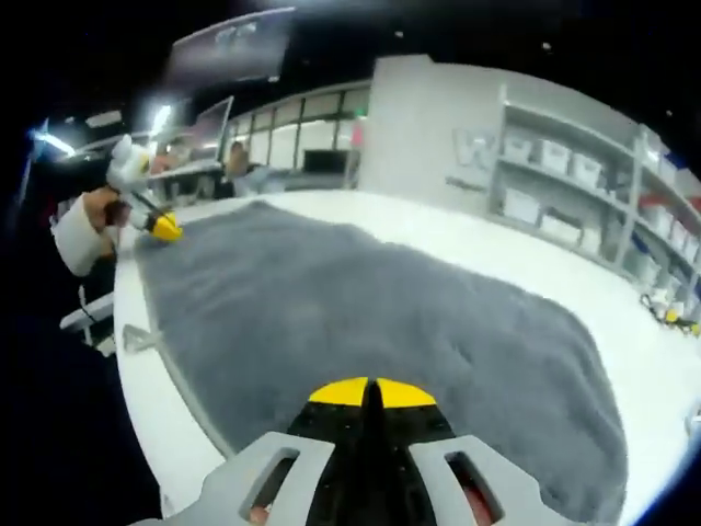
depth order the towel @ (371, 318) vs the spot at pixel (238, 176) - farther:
the spot at pixel (238, 176)
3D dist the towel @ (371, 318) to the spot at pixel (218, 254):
225 mm
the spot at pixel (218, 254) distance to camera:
266 mm
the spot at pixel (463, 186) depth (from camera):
2393 mm
